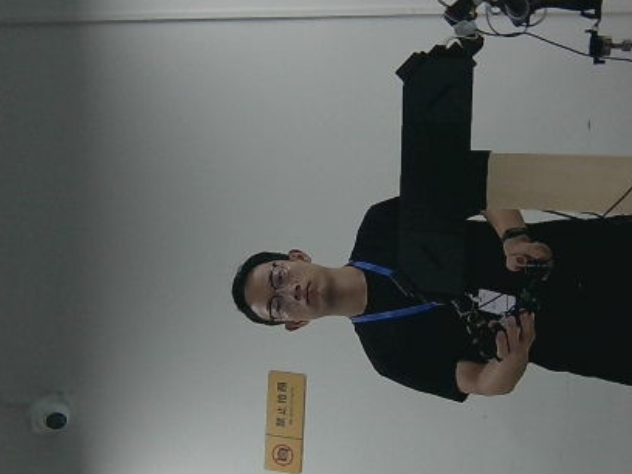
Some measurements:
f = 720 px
Q: How far is the spot at column 374, row 456 from where the picture was taken, in feet? Reply in plain English.
A: That's 8.4 feet.
Q: What's the z-distance of the spot at column 273, row 223 from the camera, in feet? Reply in plain English.
A: Roughly 8.7 feet.
Q: The spot at column 186, row 127 and the spot at column 614, row 70: which of them is farther from the lens? Reply in plain English.
A: That would be the spot at column 186, row 127.
Q: What's the depth of the spot at column 220, row 79 in this frame, in feet? Reply in plain English.
A: That's 8.8 feet.
Q: Depth to the spot at column 172, row 299, please. (in feet) Reply in plain English.
A: About 9.1 feet from the camera.
Q: For the log: distance between the spot at column 220, row 79 and the spot at column 374, row 456, in feet? Reply in plain English.
A: Somewhere around 4.9 feet.
Q: please estimate depth for the spot at column 202, row 17
(in feet) Reply in plain English.
A: I'd say 8.9 feet.
